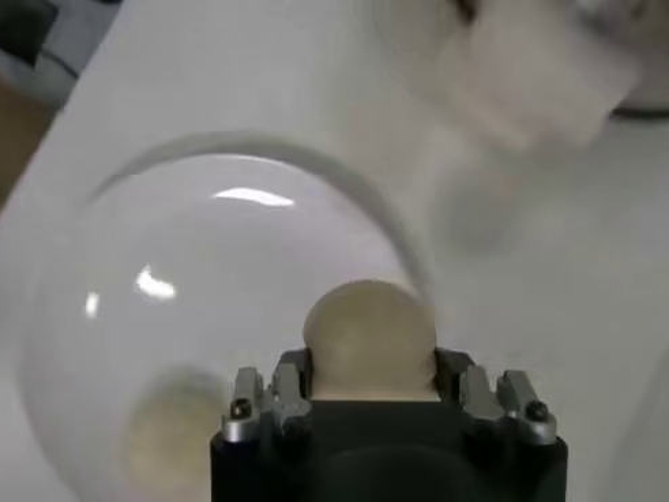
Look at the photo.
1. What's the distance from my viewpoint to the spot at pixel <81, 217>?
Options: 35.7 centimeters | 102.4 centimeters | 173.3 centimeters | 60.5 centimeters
35.7 centimeters
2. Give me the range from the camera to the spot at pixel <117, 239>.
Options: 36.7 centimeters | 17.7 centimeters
36.7 centimeters
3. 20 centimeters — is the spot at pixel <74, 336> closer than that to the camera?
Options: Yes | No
No
